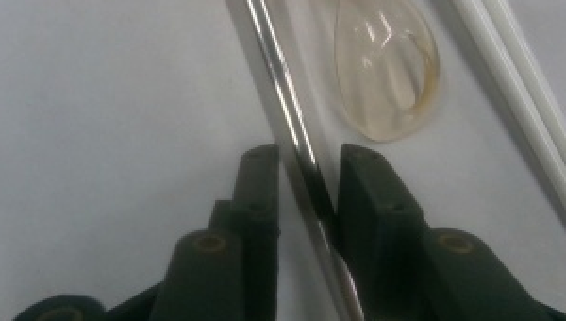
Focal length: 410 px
Measure how far the surface at x=470, y=34 and the surface at x=531, y=6 are from each other. Measure in m. Roughly is fine. Format: JSON Answer: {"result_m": 0.02}
Quick one: how much further out is the surface at x=531, y=6 than the surface at x=404, y=187 (m)? Roughly is fine. Format: JSON Answer: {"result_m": 0.04}
What's the length of the vector from the surface at x=523, y=278 to the surface at x=404, y=187 (m)? Roughly is fine. Format: JSON Answer: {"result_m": 0.07}
